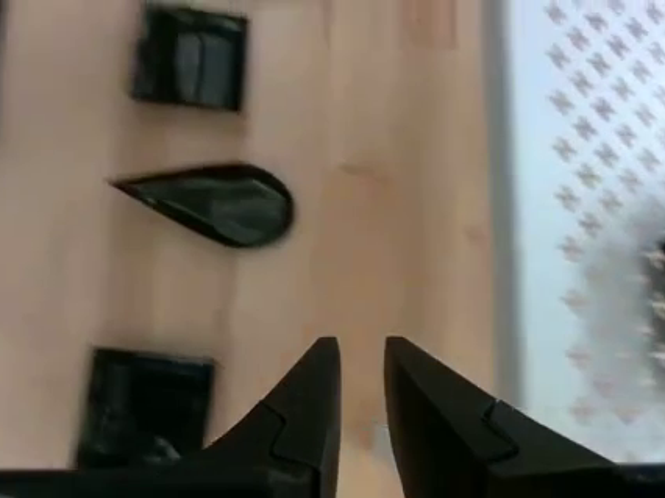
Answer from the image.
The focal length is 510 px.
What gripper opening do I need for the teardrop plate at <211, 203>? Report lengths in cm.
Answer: about 3.8 centimeters
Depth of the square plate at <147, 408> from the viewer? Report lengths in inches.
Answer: about 9.9 inches
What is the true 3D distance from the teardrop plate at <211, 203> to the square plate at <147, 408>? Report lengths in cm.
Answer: about 11.0 centimeters
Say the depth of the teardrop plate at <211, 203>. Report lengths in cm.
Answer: about 27.5 centimeters
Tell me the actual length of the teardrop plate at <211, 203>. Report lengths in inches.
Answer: about 3.1 inches
